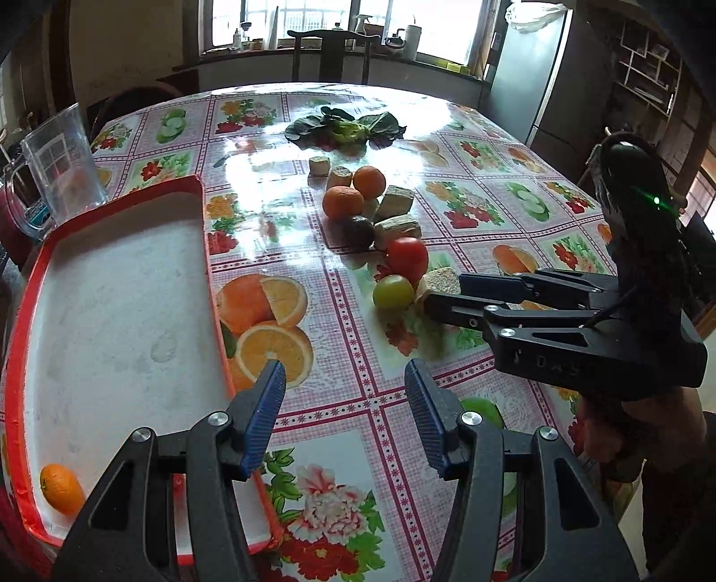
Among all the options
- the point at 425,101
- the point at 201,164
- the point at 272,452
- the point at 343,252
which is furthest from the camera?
the point at 425,101

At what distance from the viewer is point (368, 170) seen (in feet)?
0.82

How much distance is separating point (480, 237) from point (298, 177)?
0.21 m

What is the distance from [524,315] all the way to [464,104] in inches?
74.33

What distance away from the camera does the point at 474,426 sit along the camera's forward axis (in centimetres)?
7.0

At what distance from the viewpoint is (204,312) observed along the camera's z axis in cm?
17.2

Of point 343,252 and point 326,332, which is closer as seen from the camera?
point 326,332

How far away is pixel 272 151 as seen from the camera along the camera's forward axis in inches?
12.47

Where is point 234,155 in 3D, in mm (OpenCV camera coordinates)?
(-142, -178, 304)

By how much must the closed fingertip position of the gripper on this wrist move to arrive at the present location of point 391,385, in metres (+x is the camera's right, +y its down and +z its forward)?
(0.029, 0.020, 0.028)

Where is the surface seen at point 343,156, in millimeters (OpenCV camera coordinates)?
(-1, -177, 324)

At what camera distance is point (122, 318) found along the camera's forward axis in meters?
0.16

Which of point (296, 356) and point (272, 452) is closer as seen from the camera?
point (272, 452)

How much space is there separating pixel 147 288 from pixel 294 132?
292mm

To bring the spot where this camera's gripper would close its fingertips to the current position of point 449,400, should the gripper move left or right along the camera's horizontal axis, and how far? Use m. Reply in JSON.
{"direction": "right", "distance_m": 0.037}

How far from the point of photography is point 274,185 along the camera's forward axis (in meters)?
0.27

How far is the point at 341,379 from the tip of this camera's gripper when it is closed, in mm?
32

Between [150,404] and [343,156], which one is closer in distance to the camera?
[150,404]

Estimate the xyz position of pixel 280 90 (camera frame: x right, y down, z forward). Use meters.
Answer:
(-0.112, -0.360, 0.382)

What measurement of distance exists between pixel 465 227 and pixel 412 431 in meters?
0.21

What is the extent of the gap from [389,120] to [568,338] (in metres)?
0.40

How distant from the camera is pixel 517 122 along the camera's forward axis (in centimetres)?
109.5

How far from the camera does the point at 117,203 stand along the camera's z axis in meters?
0.20

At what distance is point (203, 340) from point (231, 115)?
367 mm

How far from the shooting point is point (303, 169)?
0.973 ft

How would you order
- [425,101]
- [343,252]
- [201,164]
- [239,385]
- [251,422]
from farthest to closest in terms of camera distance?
1. [425,101]
2. [201,164]
3. [343,252]
4. [239,385]
5. [251,422]

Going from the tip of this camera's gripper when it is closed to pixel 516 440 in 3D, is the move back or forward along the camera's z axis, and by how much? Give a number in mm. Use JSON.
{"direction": "back", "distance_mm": 65}
